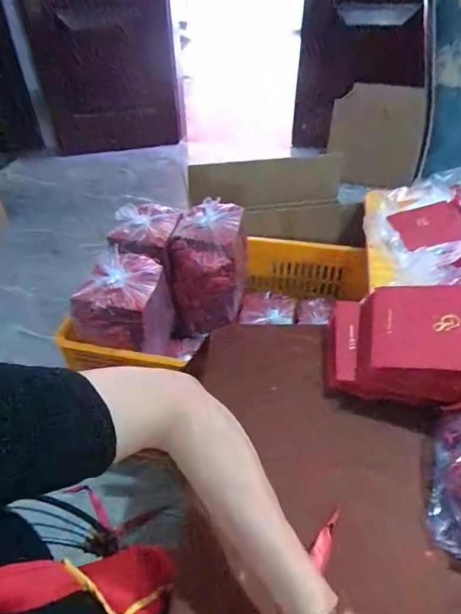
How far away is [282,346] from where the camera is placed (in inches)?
24.97

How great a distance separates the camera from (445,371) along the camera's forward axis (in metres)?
0.467

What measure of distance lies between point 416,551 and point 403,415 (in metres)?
0.162

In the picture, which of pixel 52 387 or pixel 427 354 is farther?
pixel 427 354

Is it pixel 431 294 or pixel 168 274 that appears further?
pixel 168 274

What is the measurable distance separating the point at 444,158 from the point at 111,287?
3.343 feet

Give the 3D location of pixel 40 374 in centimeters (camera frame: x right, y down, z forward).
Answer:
(-12.7, 4.5, 26.7)

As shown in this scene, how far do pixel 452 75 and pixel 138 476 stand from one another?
4.226ft

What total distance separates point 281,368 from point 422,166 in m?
0.917

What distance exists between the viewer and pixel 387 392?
0.527 meters

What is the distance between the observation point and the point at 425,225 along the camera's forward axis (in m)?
0.967

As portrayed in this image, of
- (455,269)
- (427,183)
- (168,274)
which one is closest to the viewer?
(455,269)

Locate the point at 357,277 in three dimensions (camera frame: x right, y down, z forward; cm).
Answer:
(36.1, -8.3, 113.7)

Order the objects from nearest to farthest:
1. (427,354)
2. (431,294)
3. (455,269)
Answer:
(427,354) → (431,294) → (455,269)

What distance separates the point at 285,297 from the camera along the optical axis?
3.678 ft

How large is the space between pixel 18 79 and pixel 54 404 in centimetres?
251.5

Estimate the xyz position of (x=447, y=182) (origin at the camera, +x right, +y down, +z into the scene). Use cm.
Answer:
(59.2, -34.0, 109.8)

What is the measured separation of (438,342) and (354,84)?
2.463 m

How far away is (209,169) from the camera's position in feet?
5.171

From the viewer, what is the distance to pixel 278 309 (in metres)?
1.118

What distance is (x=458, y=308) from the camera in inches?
20.11

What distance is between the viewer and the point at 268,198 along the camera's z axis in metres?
1.758

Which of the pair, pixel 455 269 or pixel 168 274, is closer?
pixel 455 269
